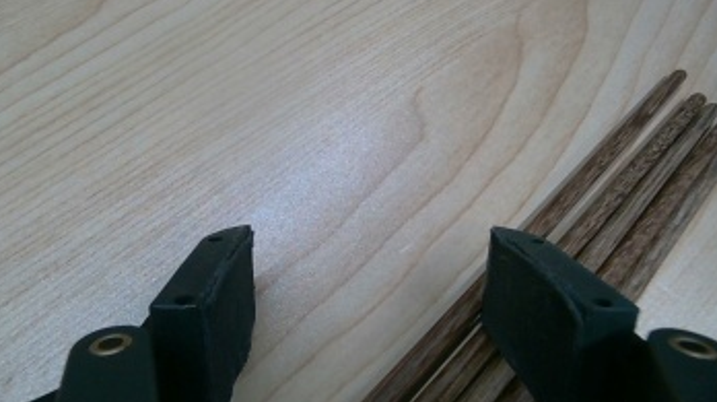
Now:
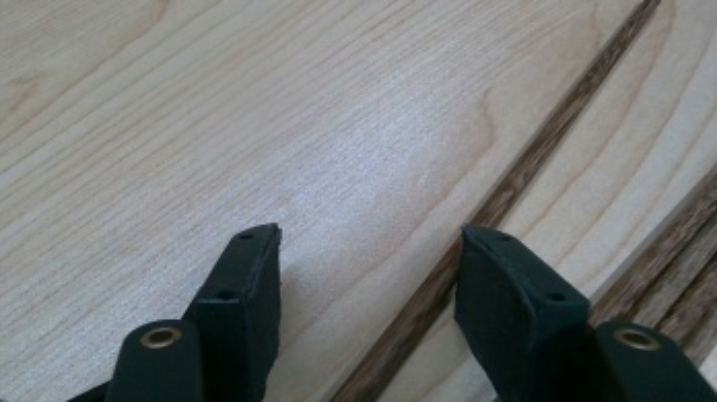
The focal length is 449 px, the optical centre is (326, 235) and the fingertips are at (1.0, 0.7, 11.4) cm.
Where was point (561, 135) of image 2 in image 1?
[486, 132]
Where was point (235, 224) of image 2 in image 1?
[166, 214]
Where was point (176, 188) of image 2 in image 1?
[107, 177]
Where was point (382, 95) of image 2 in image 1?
[317, 92]
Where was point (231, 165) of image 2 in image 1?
[166, 156]
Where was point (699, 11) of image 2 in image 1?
[608, 26]
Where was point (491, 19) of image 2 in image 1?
[423, 25]
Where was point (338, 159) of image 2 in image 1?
[274, 151]
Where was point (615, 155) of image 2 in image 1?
[535, 152]
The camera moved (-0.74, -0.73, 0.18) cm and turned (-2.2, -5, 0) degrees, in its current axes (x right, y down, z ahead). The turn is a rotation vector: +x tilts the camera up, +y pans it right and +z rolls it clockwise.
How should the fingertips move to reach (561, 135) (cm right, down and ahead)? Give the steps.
In image 1: (486, 132)
Lens distortion: small, but the point shifts too little to triangulate reliably
Depth ≈ 12.7 cm
Right of the camera = (x - centre x) × depth / focal length = (561 - 326) × 12.7 / 449 = 6.6 cm
Down from the camera = (y - centre y) × depth / focal length = (135 - 235) × 12.7 / 449 = -2.8 cm
Offset = (right, down, depth) - fingertips = (6.6, -2.8, 12.7) - (1.0, 0.7, 11.4) = (5.6, -3.5, 1.3) cm
Between the fingers? no
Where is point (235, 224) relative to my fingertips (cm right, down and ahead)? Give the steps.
In image 1: (166, 214)
Lens distortion: small
Without the rotation = (166, 214) rotated by (2.2, 5, 0) degrees = (209, 197)
Shift in y = 197 - 224 = -27 px
Pixels from centre = 197 - 235 = -38 px
Depth = (focal length × move down - pixels from centre × move ahead) / shift = (449 × (-0.73) - (-38) × 0.18) / (-27) = (-327.77 - (-6.84)) / (-27) = -320.93 / (-27) = 11.9 cm
Right of the camera = (x - centre x) × depth / focal length = (235 - 326) × 11.9 / 449 = -2.4 cm
Down from the camera = (y - centre y) × depth / focal length = (224 - 235) × 11.9 / 449 = -0.3 cm
Offset = (right, down, depth) - fingertips = (-2.4, -0.3, 11.9) - (1.0, 0.7, 11.4) = (-3.4, -1.0, 0.5) cm
Between the fingers? maybe
